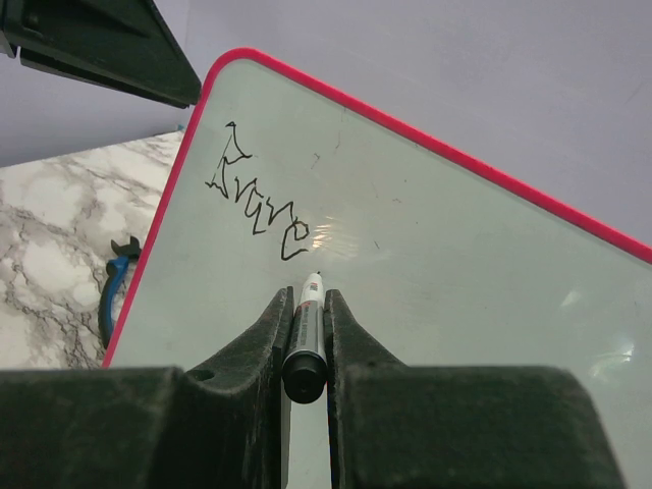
in the picture how much farther away the spot at pixel x=133, y=284 is than the spot at pixel x=418, y=140
A) 7.6 centimeters
B) 32.9 centimeters
C) 15.8 centimeters
-> A)
in the picture how much farther away the spot at pixel x=398, y=270 is than the spot at pixel x=117, y=469
A) 17.2 centimeters
B) 9.9 centimeters
-> A)
in the picture how much farther away the spot at pixel x=180, y=131 is than the spot at pixel x=608, y=330
A) 9.4 centimeters
B) 56.5 centimeters
C) 17.1 centimeters
D) 31.1 centimeters
-> B)
the depth at the spot at pixel x=558, y=66?
A) 152.5 centimeters
B) 46.7 centimeters
C) 84.4 centimeters
-> B)
Please estimate how far the spot at pixel x=558, y=66 lies from the spot at pixel x=117, y=469.
A) 210.8 centimeters
B) 29.8 centimeters
C) 109.9 centimeters
D) 57.2 centimeters
-> D)
